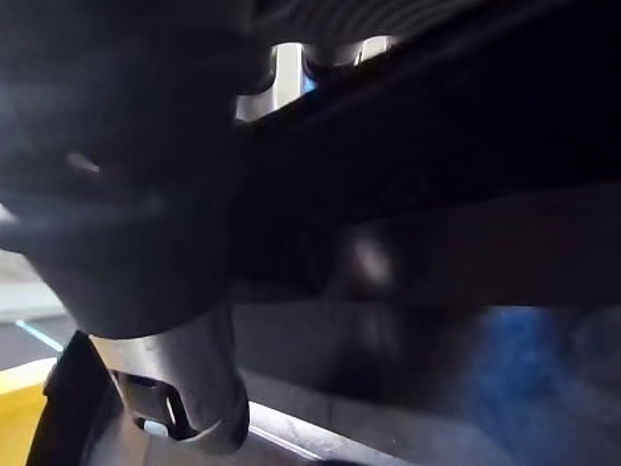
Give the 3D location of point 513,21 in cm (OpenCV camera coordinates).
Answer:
(3.1, -3.2, 6.8)

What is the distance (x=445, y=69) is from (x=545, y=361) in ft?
0.24

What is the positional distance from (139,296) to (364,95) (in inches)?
2.20

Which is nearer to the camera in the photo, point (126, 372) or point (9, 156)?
point (9, 156)

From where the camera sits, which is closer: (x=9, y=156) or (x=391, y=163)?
(x=9, y=156)

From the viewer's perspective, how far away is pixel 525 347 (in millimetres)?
101

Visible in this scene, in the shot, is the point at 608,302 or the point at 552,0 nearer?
the point at 552,0

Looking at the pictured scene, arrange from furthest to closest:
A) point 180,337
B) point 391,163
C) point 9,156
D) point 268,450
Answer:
point 268,450
point 391,163
point 180,337
point 9,156

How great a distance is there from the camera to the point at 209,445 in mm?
85

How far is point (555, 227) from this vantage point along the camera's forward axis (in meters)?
0.08

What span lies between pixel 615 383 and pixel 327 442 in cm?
7.2

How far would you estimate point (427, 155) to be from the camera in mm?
75

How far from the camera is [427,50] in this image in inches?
2.75

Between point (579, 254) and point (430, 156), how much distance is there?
3.3 centimetres

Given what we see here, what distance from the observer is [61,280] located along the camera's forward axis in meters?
0.06

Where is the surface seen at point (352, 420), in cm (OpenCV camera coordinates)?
(1.2, 5.6, 11.9)

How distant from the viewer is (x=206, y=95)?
0.05 metres

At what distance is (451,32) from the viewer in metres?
0.07

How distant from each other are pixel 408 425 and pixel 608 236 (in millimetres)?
69

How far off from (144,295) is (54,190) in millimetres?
22

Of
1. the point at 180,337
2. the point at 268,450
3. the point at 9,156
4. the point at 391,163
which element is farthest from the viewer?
the point at 268,450

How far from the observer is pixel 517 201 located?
0.09m

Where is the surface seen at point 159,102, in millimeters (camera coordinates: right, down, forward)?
(-19, -16, 49)
